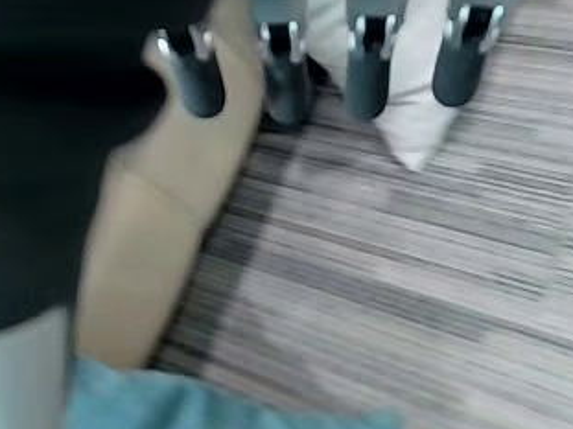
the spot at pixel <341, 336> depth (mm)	650
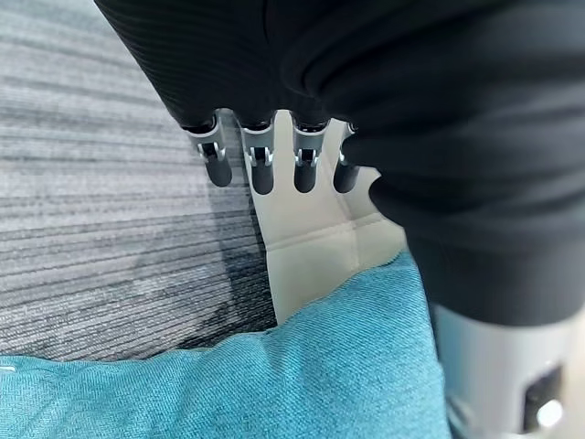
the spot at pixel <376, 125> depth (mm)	64
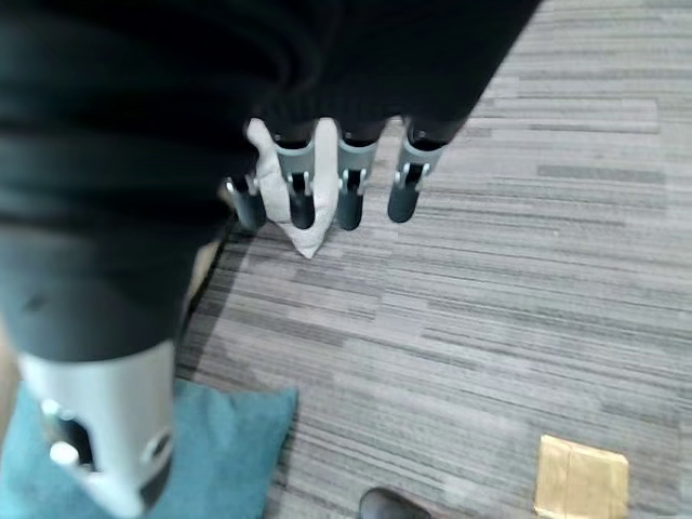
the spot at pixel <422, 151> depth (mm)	121
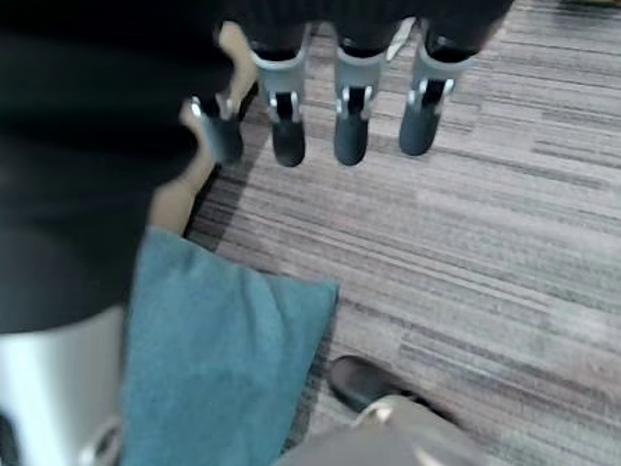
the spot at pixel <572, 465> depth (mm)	514
